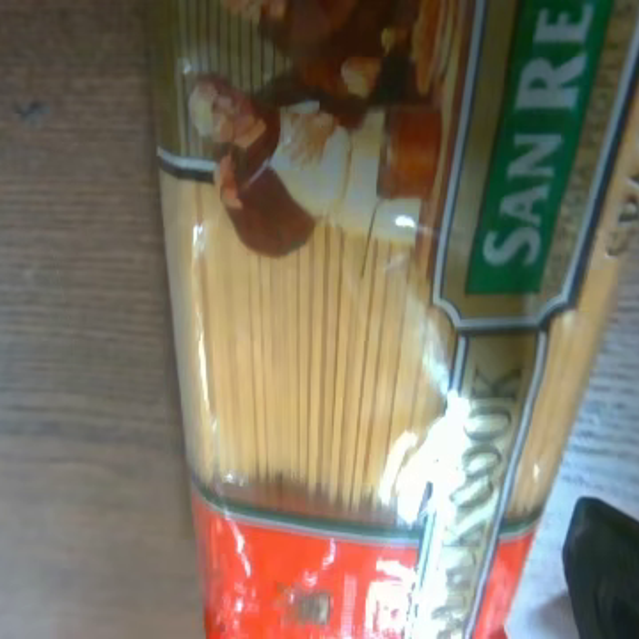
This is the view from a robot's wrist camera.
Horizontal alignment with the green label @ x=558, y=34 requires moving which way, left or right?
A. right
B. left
A
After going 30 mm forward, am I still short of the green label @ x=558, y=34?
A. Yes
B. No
B
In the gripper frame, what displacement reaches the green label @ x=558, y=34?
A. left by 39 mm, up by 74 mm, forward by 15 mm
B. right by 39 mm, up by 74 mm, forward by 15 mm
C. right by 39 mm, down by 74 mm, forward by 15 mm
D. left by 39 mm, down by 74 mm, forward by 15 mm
B
